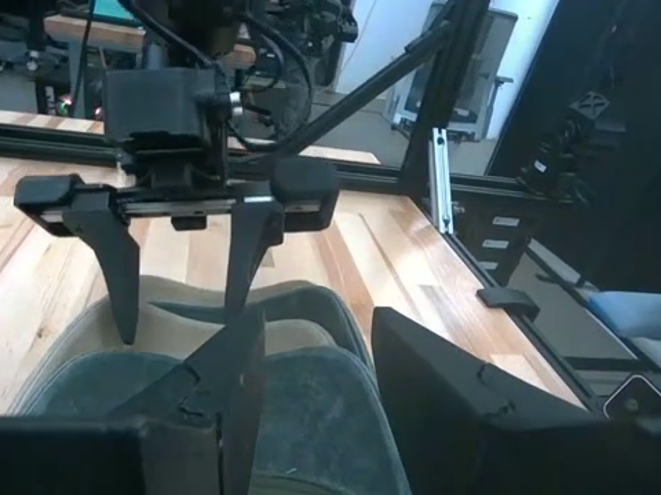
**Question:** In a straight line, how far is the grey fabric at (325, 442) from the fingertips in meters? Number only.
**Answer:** 0.12

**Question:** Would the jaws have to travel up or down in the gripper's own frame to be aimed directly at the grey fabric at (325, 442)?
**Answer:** down

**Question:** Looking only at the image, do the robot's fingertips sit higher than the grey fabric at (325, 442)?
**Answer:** yes

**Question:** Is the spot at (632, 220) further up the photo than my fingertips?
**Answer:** yes

